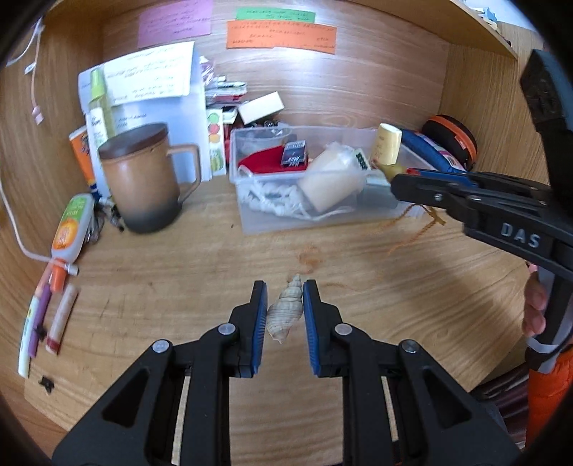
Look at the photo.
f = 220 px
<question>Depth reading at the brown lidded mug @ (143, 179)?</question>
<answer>19.0 centimeters</answer>
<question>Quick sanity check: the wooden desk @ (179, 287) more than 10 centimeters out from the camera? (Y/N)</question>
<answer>Y</answer>
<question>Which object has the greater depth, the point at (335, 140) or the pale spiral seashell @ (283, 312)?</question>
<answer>The point at (335, 140)</answer>
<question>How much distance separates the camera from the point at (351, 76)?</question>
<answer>36.3 centimeters</answer>
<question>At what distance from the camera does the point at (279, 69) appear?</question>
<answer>33.7 centimeters</answer>
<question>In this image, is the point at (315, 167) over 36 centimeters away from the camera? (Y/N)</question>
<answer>N</answer>
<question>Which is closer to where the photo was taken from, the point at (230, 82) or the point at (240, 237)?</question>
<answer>The point at (240, 237)</answer>
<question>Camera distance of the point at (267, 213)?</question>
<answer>22.6 centimeters</answer>
